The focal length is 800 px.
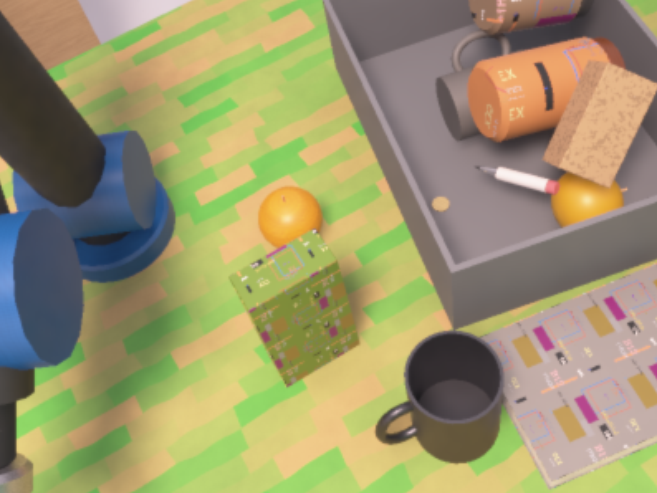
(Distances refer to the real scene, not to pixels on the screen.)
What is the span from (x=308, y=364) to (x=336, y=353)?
0.033m

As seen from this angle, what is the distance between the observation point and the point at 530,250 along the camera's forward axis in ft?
2.386

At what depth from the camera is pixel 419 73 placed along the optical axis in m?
1.000

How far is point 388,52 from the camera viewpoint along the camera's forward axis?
1.027 m

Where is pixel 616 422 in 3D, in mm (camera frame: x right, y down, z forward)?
(255, 155, 721)

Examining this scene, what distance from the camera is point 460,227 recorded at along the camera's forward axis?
2.874ft

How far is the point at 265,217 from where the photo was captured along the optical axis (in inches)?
33.64

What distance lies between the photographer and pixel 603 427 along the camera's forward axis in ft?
2.362

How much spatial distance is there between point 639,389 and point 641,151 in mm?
293

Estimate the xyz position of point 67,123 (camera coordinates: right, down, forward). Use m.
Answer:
(-0.242, -0.114, 0.730)

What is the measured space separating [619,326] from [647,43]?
0.301 meters

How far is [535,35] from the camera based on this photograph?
1.005m

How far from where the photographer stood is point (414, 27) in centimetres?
100.5

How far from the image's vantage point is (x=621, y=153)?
74.7 cm

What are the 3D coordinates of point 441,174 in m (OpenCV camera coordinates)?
(0.129, -0.083, 0.916)
